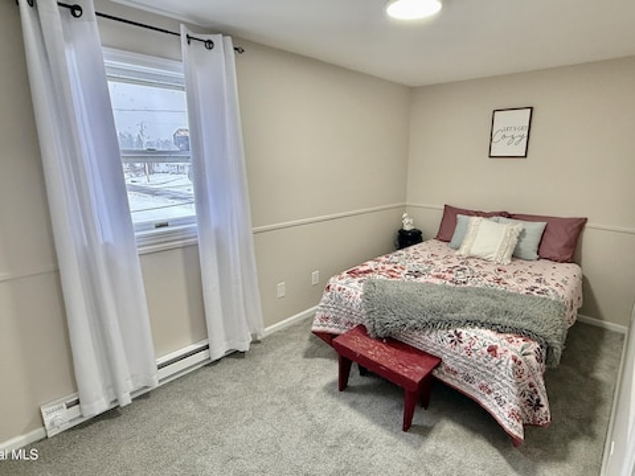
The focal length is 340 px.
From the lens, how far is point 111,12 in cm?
189

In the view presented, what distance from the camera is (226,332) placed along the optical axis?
8.32 ft

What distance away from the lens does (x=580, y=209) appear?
2.75 m

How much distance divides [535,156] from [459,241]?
1034 mm

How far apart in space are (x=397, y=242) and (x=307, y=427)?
2.47m

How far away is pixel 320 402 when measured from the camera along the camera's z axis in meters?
2.04

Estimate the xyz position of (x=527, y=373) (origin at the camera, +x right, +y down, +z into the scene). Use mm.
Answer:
(1023, 659, 1541)

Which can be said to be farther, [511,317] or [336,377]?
[336,377]

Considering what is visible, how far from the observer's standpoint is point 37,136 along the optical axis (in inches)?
67.5

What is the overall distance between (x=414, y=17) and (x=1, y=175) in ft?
7.16

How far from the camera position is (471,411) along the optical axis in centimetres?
189

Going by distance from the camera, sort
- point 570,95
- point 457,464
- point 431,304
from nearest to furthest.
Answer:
point 457,464 < point 431,304 < point 570,95

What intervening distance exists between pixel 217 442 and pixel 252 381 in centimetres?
49

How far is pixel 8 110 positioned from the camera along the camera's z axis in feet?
5.45

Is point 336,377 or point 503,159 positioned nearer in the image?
point 336,377

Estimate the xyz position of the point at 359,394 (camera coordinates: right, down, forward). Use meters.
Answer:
(0.27, 0.99, 2.10)

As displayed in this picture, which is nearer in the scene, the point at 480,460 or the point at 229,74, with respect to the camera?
the point at 480,460

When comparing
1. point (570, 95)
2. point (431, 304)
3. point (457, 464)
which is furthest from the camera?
point (570, 95)

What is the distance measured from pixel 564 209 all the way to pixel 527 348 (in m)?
1.91

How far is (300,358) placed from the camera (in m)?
2.49

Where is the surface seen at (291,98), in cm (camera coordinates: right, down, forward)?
(-19, -110, 266)

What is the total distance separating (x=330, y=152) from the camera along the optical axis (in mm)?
3037

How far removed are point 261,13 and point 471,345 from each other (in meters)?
2.16
